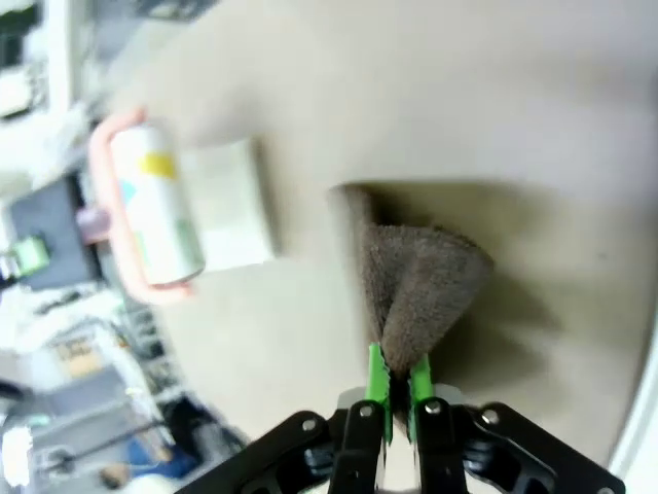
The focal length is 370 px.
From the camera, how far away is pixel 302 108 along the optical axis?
25.1 cm

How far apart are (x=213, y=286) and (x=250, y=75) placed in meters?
0.271

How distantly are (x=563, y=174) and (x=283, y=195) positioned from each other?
0.686 feet

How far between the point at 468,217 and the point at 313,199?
0.402 ft

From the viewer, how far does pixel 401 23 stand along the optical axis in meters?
0.175

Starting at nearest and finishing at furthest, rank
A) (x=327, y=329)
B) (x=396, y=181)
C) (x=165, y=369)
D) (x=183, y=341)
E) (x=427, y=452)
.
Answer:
(x=427, y=452), (x=396, y=181), (x=327, y=329), (x=183, y=341), (x=165, y=369)

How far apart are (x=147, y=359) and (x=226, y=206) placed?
195.9 centimetres

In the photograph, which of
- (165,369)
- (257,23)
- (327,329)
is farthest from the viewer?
(165,369)

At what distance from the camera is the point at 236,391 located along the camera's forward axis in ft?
1.721

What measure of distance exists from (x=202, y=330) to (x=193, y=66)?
0.377 metres

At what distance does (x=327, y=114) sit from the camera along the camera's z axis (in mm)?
237

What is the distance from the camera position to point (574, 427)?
169mm

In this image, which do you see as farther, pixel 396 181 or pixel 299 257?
pixel 299 257

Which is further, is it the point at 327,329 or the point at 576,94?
the point at 327,329

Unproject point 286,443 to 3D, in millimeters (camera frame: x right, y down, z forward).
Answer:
(-10, 47, 88)

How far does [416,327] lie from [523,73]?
0.126m

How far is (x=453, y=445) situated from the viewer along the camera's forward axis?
78mm

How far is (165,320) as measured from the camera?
0.698 m

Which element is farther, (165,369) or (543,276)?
(165,369)

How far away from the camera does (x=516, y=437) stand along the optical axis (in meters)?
0.074

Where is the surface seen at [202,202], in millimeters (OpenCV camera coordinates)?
(-102, -47, 300)

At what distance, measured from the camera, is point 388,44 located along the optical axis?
0.613 feet

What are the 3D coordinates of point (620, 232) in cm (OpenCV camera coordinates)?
(13.4, -1.2, 13.2)
